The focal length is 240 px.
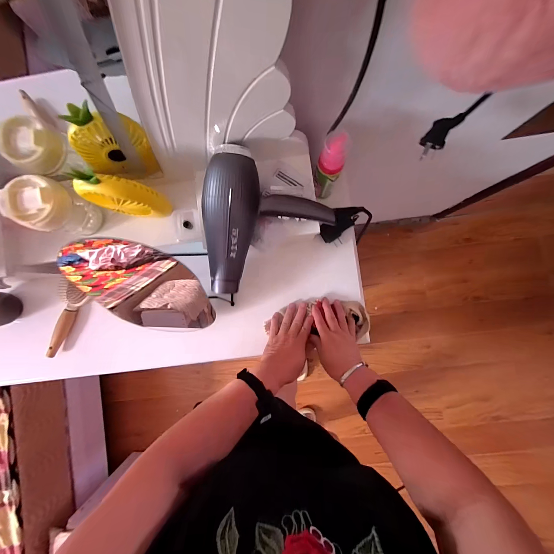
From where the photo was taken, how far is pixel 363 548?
7.99 inches

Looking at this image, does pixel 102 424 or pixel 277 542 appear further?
pixel 102 424

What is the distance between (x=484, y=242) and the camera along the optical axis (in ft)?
3.21

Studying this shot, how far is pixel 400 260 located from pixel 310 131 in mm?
861

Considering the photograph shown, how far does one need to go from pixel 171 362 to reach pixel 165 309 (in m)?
0.78

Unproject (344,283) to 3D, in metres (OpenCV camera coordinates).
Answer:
(0.146, 0.014, 0.527)

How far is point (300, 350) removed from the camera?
0.48m

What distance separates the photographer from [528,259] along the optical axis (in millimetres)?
909

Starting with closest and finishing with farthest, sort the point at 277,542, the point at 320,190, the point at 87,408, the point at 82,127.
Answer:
the point at 277,542
the point at 82,127
the point at 320,190
the point at 87,408

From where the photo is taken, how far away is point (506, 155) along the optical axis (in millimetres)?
655

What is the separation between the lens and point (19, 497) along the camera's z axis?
2.648ft

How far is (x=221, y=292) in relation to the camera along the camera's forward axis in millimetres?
379

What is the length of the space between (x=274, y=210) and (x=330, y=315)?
0.24m

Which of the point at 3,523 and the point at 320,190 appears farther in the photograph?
the point at 3,523

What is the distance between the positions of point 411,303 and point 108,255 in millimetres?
1712

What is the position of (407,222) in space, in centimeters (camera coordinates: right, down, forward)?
(57.2, -23.8, 106.7)

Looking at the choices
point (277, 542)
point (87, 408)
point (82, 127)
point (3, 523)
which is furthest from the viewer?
point (87, 408)

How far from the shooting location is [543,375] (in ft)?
2.81

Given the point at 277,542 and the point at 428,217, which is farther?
the point at 428,217

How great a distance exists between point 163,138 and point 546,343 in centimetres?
128.3

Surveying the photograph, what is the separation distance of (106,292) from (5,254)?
85.6cm

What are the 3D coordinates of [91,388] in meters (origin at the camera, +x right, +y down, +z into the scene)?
(-0.811, 0.490, 1.066)

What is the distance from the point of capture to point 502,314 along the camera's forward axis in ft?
3.10
